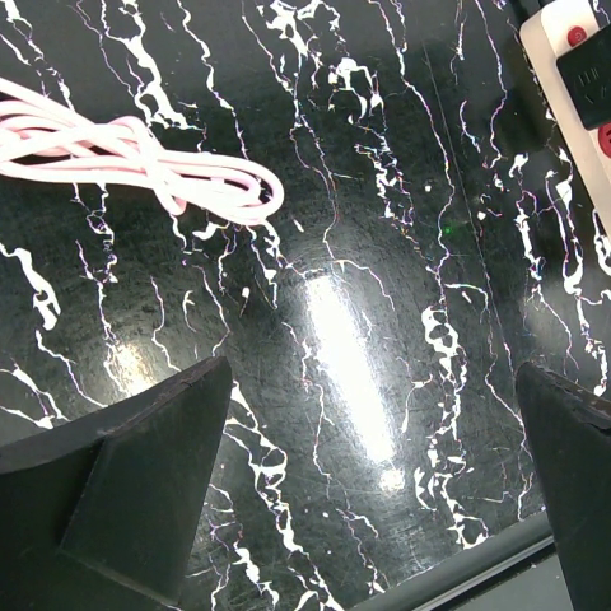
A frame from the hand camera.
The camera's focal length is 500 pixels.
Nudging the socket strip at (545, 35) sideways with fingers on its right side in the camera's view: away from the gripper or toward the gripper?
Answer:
toward the gripper
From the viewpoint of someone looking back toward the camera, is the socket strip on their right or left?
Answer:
left
